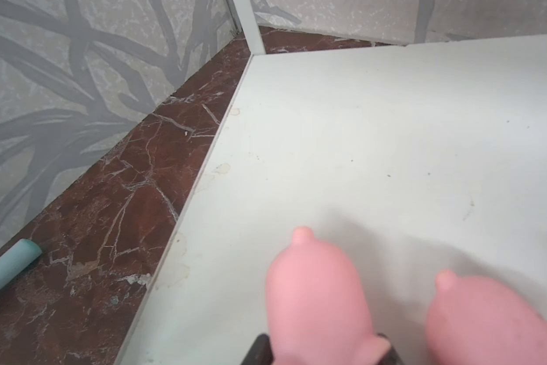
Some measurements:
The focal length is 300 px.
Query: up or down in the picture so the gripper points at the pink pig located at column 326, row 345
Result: up
